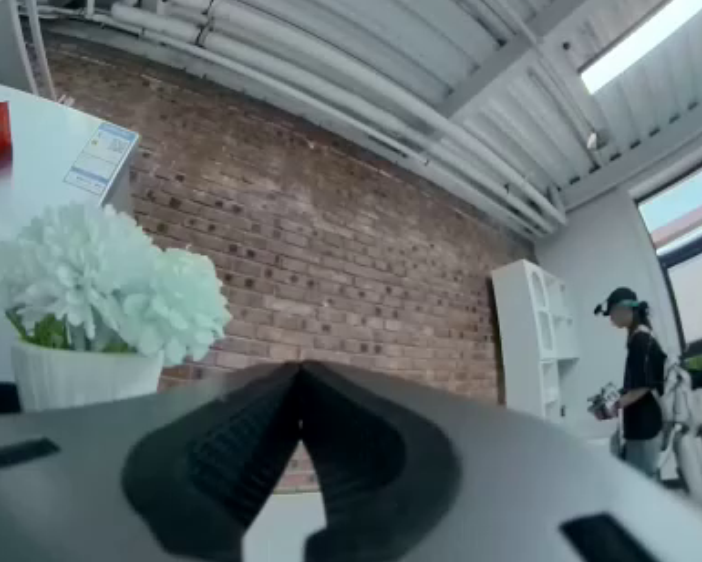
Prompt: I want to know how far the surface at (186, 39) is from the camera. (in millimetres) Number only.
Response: 799

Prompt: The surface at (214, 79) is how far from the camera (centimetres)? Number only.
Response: 109.3

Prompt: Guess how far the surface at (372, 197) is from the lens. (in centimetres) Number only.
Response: 154.3

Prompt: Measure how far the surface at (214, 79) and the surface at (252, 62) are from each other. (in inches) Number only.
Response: 11.6

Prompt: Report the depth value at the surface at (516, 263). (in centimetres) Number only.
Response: 182.8

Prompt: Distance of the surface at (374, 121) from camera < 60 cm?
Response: no

